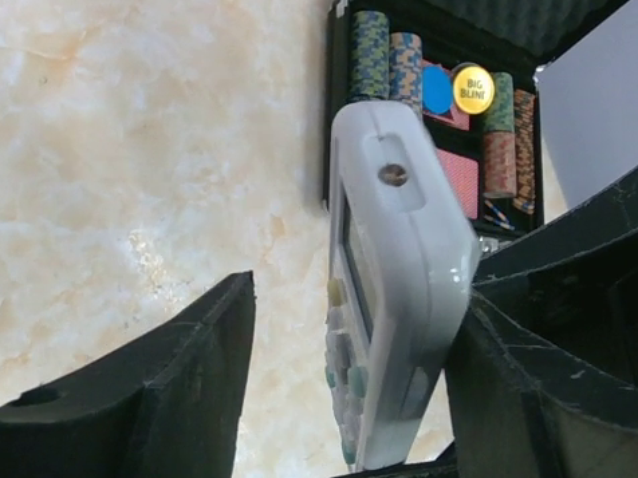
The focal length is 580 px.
If you measured from the camera, would pixel (x=154, y=288) or pixel (x=475, y=243) be closer?
A) pixel (x=154, y=288)
B) pixel (x=475, y=243)

B) pixel (x=475, y=243)

How far away from the viewer does pixel (x=526, y=402) sit?
A) 48 mm
B) 203 mm
C) 77 mm
D) 125 mm

C) 77 mm

When you look at this photo, can you tell me which of the two, pixel (x=627, y=269) or pixel (x=74, y=138), is positioned farther away from the camera that took it?
A) pixel (x=627, y=269)
B) pixel (x=74, y=138)

B) pixel (x=74, y=138)

Which of the two, pixel (x=117, y=106) or pixel (x=350, y=197), is further from the camera?
A) pixel (x=117, y=106)
B) pixel (x=350, y=197)

A) pixel (x=117, y=106)

